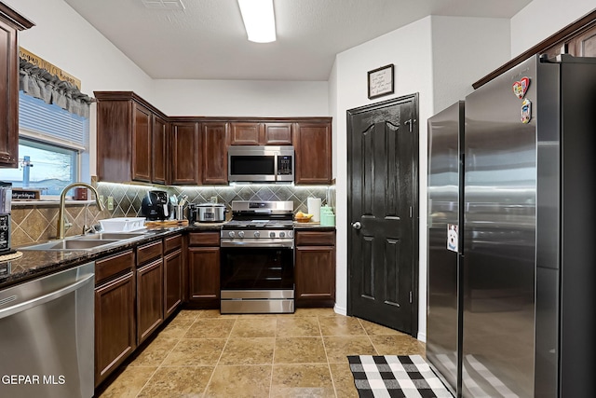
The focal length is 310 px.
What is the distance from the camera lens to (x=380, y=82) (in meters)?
2.99

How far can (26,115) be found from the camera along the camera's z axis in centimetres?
218

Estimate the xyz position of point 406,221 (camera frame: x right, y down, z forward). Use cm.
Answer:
(98, 20, 279)

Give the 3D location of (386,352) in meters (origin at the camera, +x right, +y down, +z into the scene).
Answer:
(0.71, 1.23, 2.47)

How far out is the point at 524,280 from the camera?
1283 mm

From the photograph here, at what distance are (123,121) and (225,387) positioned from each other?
2.45 meters

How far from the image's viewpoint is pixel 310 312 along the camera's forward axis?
11.0 ft

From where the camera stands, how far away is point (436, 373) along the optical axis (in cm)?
213

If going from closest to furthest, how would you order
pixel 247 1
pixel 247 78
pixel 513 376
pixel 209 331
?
pixel 513 376, pixel 247 1, pixel 209 331, pixel 247 78

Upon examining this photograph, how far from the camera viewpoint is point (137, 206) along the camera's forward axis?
358 cm

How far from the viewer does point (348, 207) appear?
3.25 m

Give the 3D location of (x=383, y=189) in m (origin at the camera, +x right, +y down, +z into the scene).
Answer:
(0.82, -0.09, 2.96)

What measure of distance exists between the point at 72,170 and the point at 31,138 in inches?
21.1

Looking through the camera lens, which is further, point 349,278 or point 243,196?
point 243,196

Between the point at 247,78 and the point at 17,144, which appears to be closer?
the point at 17,144

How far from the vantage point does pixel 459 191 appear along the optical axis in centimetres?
176

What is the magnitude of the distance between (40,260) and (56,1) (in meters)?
2.07

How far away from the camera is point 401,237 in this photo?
2.83m

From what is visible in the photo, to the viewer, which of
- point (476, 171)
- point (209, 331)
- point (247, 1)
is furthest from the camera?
point (209, 331)

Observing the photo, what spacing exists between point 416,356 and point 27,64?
3.47 meters

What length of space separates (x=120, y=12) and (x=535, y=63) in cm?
297

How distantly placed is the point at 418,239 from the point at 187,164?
9.36ft
